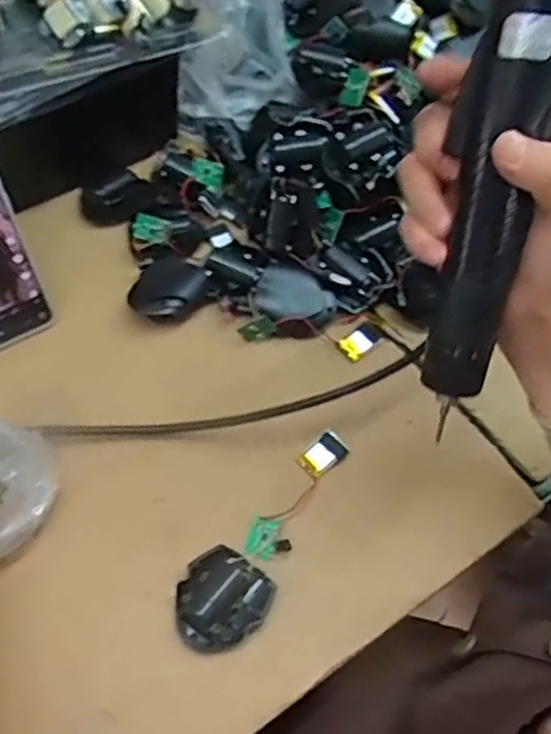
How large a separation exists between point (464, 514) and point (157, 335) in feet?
0.832

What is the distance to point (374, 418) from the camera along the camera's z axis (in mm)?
512

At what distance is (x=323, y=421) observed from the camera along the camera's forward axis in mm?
508

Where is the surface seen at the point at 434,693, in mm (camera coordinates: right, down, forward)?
(79, 163, 349)

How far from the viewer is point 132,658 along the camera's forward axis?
407 millimetres

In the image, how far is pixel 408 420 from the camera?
1.676 ft

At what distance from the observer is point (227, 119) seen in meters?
0.631

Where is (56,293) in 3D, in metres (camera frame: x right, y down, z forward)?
(-0.161, -0.053, 0.519)

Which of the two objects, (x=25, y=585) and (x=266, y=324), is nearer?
(x=25, y=585)

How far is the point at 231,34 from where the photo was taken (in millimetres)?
674

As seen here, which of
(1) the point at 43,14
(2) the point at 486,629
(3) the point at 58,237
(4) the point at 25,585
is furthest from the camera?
(3) the point at 58,237

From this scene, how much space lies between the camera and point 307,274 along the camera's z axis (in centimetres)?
53.7

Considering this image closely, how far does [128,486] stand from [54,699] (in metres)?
0.134

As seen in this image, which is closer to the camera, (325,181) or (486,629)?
(486,629)

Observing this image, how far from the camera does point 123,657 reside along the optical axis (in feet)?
1.331

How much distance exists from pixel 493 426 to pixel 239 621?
0.231 meters

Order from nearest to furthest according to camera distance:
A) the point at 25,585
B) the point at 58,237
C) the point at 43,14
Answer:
the point at 25,585
the point at 43,14
the point at 58,237

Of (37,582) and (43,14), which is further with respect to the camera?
(43,14)

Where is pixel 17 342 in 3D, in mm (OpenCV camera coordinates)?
(-189, -17, 517)

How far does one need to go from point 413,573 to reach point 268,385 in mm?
171

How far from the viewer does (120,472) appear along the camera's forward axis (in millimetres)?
463

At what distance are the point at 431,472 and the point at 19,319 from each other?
314 millimetres

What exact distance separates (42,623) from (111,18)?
386mm
